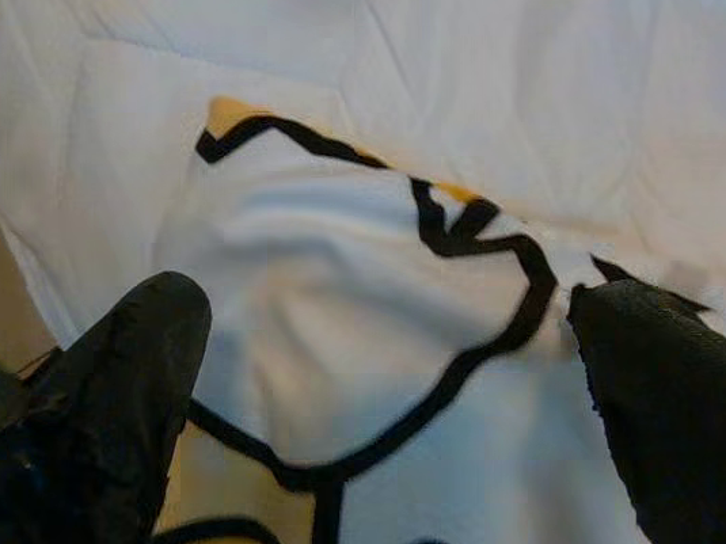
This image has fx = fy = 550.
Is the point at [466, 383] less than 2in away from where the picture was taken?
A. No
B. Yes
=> A
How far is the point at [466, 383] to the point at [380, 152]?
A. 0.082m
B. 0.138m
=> A
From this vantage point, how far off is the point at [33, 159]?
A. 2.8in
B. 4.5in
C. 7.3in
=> C
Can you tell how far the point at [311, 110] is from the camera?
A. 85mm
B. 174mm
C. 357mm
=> B
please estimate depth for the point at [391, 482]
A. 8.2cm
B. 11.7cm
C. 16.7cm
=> B
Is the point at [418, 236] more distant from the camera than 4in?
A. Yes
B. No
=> A
